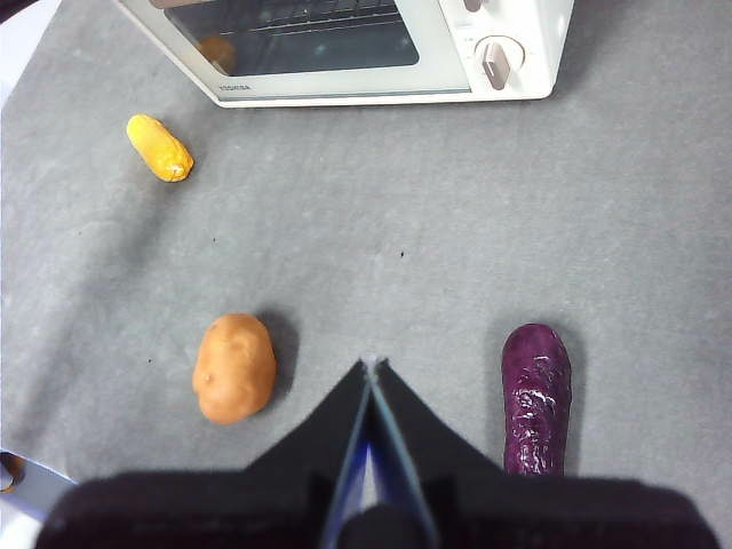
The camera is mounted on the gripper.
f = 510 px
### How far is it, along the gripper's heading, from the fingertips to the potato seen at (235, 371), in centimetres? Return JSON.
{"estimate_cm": 23.2}

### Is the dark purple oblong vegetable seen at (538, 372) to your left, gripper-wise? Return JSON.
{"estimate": false}

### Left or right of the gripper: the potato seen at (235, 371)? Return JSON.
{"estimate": "left"}

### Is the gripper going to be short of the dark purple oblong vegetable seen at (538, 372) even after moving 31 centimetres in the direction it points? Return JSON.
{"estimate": false}

